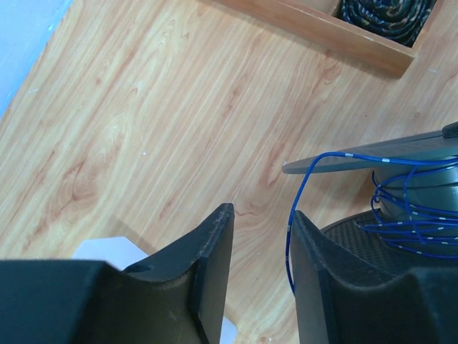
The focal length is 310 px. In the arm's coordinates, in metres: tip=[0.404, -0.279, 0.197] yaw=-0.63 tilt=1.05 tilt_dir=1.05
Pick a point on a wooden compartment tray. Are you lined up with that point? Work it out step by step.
Wooden compartment tray: pixel (304, 17)
Going straight down, the gripper lands at: (294, 221)
Offset right in the image ≈ 0.015 m
Offset up in the image ≈ 0.199 m
Image right, in the arm's axes = (cos(yaw), sin(yaw)) = (cos(-0.63), sin(-0.63)) = (0.808, -0.589)
Image up, in the arm's axes = (-sin(yaw), cos(yaw)) = (0.589, 0.808)
Move = offset right × image right + offset up × image up = 0.015 × (0.808, -0.589) + 0.199 × (0.589, 0.808) = (0.129, 0.152) m
Target = tip + move = (0.404, -0.279) + (0.129, 0.152) = (0.533, -0.127) m
Length of the move = √(0.129² + 0.152²) = 0.199 m
Lined up (within 0.02 m)? 0.199 ≥ 0.02, so no
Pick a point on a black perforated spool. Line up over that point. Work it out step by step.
Black perforated spool: pixel (388, 261)
Going straight down, the gripper lands at: (294, 221)
Offset right in the image ≈ 0.065 m
Offset up in the image ≈ -0.024 m
Image right, in the arm's axes = (cos(yaw), sin(yaw)) = (cos(-0.63), sin(-0.63)) = (0.808, -0.589)
Image up, in the arm's axes = (-sin(yaw), cos(yaw)) = (0.589, 0.808)
Move = offset right × image right + offset up × image up = 0.065 × (0.808, -0.589) + (-0.024) × (0.589, 0.808) = (0.038, -0.058) m
Target = tip + move = (0.404, -0.279) + (0.038, -0.058) = (0.442, -0.337) m
Length of the move = √(0.038² + (-0.058)²) = 0.069 m
Lined up before moving (within 0.02 m)? 0.069 ≥ 0.02, so no
